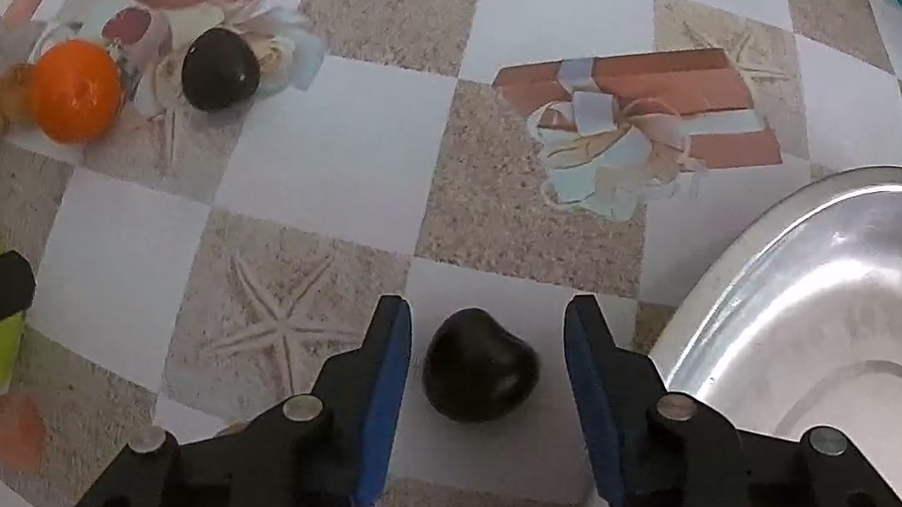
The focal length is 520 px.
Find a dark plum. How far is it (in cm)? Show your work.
Pixel: (480, 374)
Edges: (432, 339), (520, 406)
Size in the image = sqrt((520 - 432)**2 + (406 - 339)**2) = 111 px
Real size ~ 2.7 cm
Depth = focal length * real size / size in the image = 520 * 2.7 / 111 = 12.6 cm
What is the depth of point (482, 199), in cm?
15.6
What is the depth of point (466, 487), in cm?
12.3
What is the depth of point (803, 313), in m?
0.144
